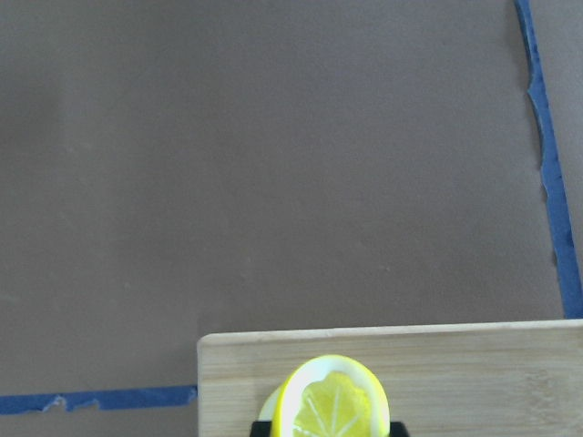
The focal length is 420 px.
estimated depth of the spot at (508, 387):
0.184 metres
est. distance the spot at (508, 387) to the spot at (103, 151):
0.243 metres
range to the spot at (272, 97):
0.241 metres
